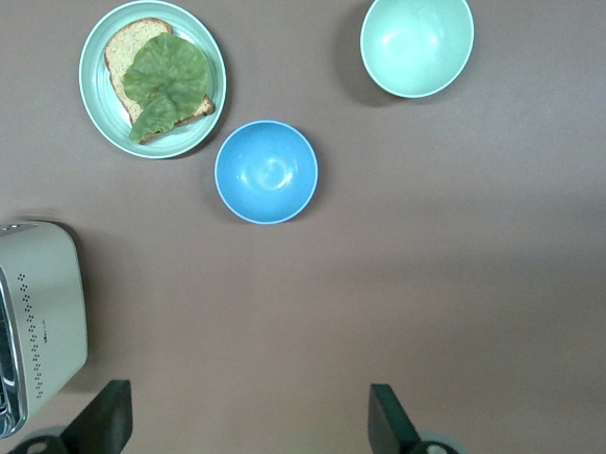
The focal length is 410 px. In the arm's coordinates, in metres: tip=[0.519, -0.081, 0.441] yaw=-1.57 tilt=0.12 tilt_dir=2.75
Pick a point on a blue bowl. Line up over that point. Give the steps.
Blue bowl: pixel (267, 173)
Where the gripper would land: (282, 236)
Gap right in the picture ≈ -0.019 m
Gap up in the picture ≈ 0.093 m
Picture right, in the arm's axes = (cos(yaw), sin(yaw)) = (cos(-1.57), sin(-1.57)) = (0.001, -1.000)
Picture up, in the arm's axes = (-sin(yaw), cos(yaw)) = (1.000, 0.001)
Move = gap right × picture right + gap up × picture up = -0.019 × (0.001, -1.000) + 0.093 × (1.000, 0.001) = (0.093, 0.019) m
Goal = tip + move = (0.519, -0.081) + (0.093, 0.019) = (0.612, -0.062) m
Length of the move = √(0.093² + 0.019²) = 0.095 m
Lined up before the move (within 0.02 m)? 0.095 ≥ 0.02, so no
